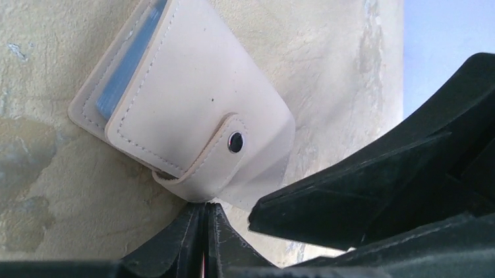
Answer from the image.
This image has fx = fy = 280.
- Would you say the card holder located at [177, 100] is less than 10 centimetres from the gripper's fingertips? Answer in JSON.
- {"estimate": true}
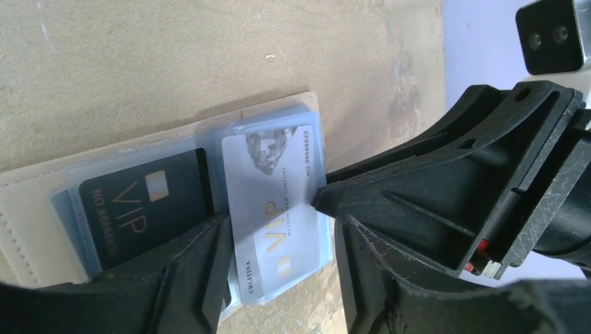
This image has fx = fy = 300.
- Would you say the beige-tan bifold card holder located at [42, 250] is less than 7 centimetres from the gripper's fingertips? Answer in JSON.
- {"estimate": false}
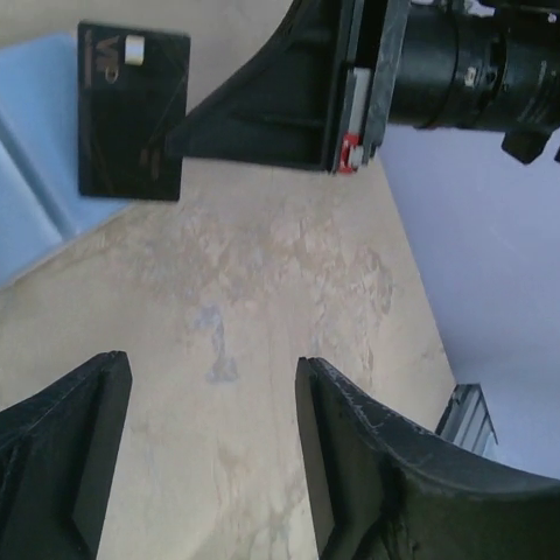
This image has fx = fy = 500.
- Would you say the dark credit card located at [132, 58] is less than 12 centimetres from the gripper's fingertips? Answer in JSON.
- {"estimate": false}
